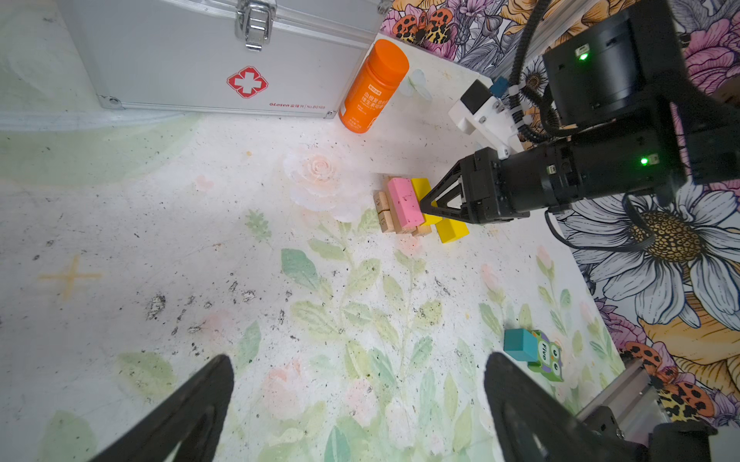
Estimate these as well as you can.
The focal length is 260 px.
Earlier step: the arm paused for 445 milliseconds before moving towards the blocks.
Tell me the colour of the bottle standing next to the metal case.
The bottle is orange.

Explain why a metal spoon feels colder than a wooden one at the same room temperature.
Metal conducts heat away from your hand faster than wood does.

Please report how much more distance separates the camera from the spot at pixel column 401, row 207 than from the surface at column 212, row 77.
6.9cm

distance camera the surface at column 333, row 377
25.5cm

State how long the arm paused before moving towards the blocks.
445 milliseconds

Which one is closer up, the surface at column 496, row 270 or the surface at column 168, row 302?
the surface at column 168, row 302

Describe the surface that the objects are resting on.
They are on a pale, scuffed surface printed with leaves and flowers.

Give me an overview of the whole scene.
A black robot arm reaches in from the right towards a small group of pink, yellow and wooden blocks on a pale floral surface. A silver case with a red emblem and an orange bottle are at the top, and a few more small coloured items lie at the lower right. Dark gripper fingers show along the bottom edge, and a bold flower pattern covers the area on the right.

